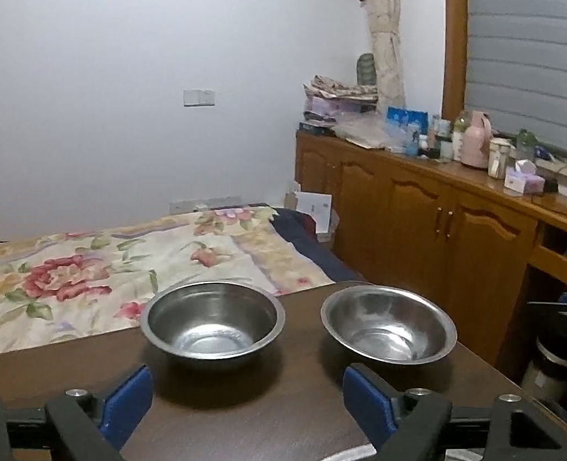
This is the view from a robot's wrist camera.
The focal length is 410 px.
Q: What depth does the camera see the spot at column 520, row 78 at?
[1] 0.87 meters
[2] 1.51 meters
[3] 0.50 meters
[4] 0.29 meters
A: 2
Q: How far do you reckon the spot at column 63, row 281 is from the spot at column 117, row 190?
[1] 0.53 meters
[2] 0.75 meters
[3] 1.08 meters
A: 3
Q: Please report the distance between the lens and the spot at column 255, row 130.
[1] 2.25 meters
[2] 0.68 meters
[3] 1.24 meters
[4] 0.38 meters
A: 1
